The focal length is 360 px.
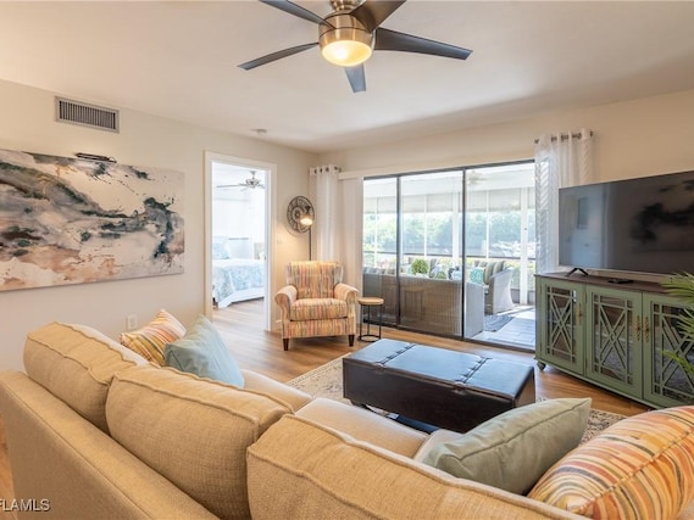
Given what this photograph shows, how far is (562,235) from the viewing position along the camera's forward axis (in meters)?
3.40

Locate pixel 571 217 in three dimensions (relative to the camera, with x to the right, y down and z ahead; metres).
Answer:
(2.06, -0.39, 3.27)

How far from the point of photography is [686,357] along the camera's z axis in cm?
232

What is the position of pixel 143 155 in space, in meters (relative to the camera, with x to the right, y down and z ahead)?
(-1.94, -1.00, 3.51)

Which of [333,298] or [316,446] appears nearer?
[316,446]

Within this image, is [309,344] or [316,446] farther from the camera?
[309,344]

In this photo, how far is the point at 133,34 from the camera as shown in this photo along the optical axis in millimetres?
2157

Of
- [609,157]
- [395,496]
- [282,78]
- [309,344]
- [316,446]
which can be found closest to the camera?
[395,496]

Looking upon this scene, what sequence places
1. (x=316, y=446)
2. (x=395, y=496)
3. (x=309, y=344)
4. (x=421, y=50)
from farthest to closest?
(x=309, y=344) → (x=421, y=50) → (x=316, y=446) → (x=395, y=496)

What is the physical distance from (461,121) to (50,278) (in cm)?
404

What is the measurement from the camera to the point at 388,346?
2700 mm

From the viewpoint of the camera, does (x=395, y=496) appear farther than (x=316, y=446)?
No

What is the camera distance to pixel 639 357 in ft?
8.37

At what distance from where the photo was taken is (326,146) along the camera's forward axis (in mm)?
4985

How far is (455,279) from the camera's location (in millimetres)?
4419

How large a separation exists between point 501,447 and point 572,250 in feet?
10.2

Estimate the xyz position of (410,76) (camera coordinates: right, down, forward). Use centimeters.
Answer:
(48, -139, 272)

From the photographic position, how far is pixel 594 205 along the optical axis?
3050mm

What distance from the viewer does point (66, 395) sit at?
1.08 metres

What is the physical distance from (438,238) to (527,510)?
4244 millimetres

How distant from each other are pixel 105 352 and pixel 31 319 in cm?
246

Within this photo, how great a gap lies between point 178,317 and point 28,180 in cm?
172

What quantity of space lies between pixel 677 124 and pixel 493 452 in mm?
3680
